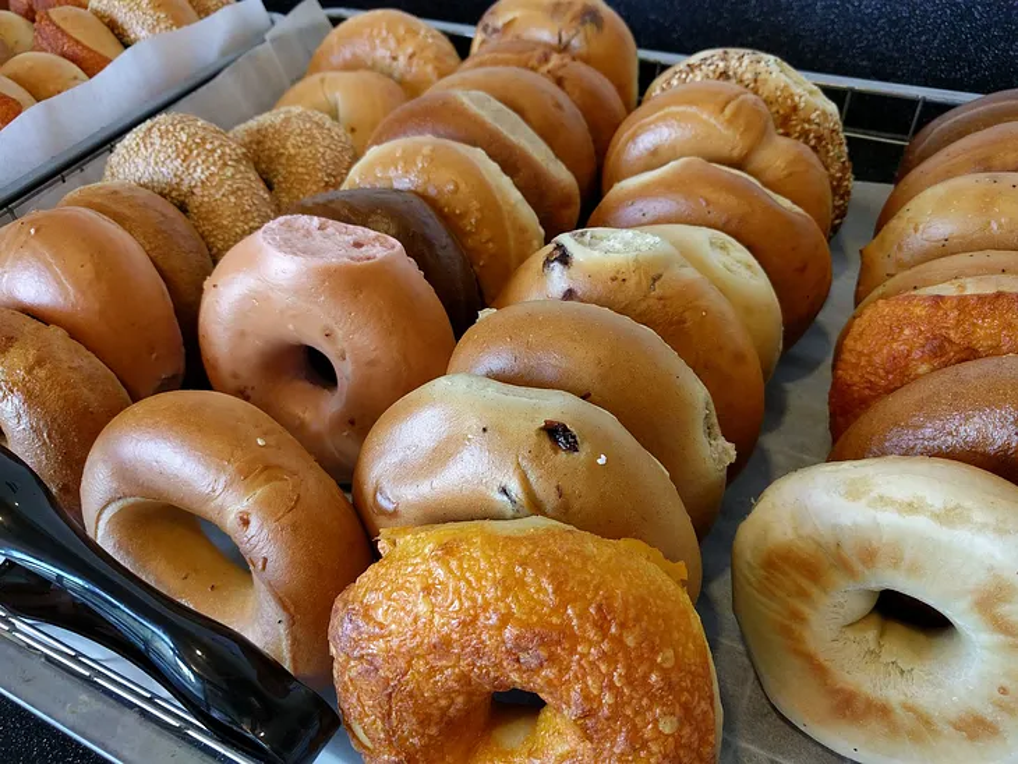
length the bagel at pixel (518, 466) please
Reply in plain English. The longest side of the bagel at pixel (518, 466) is approximately 10.2 centimetres.
Please compare the bagel at pixel (518, 466) and the sesame seed bagel at pixel (783, 105) and say which is nearer to the camera. Reply in plain English. Of the bagel at pixel (518, 466) and the sesame seed bagel at pixel (783, 105), the one in front from the camera's view is the bagel.
